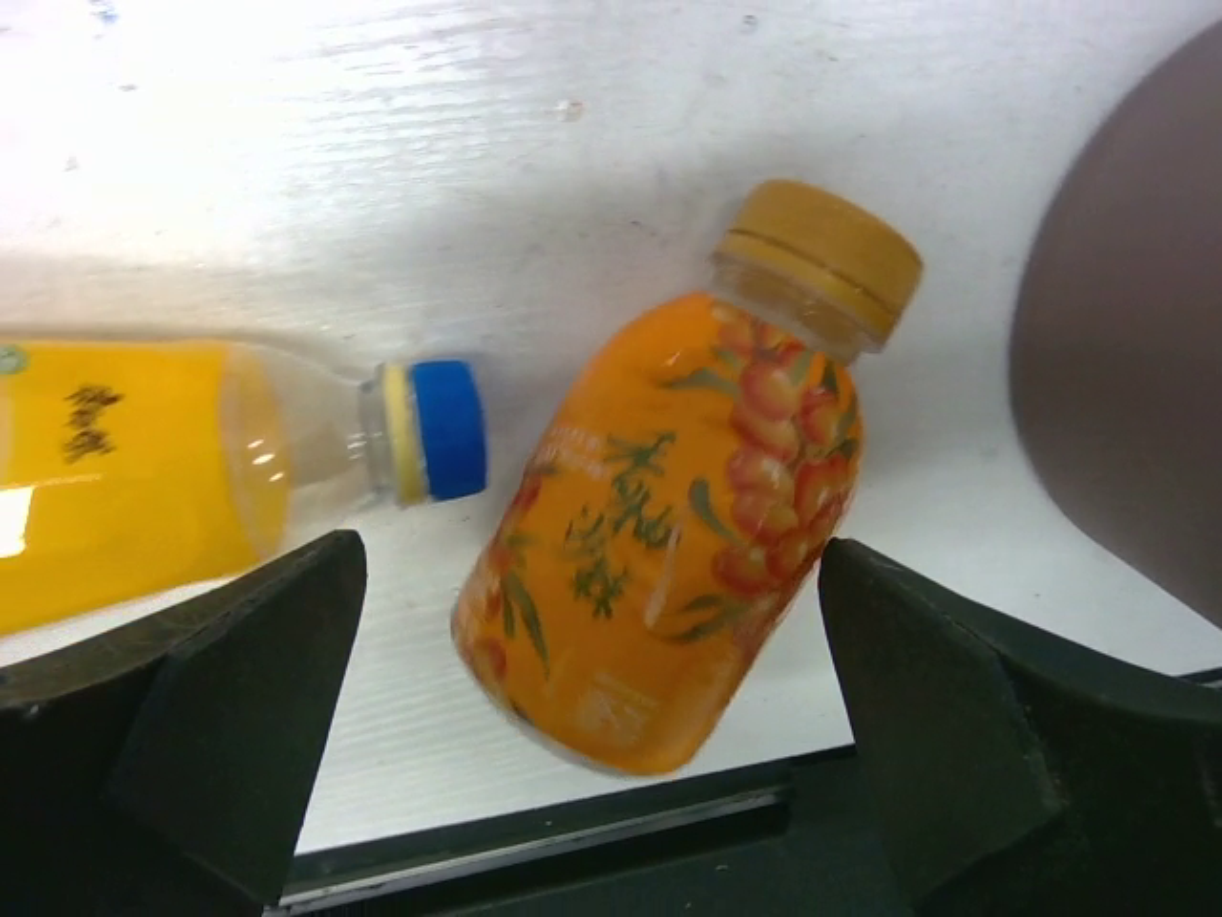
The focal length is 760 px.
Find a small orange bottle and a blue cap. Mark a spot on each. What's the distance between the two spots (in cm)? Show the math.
Small orange bottle: at (684, 491), depth ≈ 12.7 cm
Blue cap: at (447, 409), depth ≈ 15.4 cm
Offset across the image ≈ 4.8 cm
Depth offset = 15.4 - 12.7 = 2.7 cm
Straight-line distance = sqrt(offset across the image^2 + depth offset^2) = sqrt(4.8^2 + 2.7^2) = 5.5 cm
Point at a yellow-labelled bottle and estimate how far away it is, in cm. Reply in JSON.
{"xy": [167, 463], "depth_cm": 13.1}
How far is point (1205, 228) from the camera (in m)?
0.149
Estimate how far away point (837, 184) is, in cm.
17.7
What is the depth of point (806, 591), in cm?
21.7
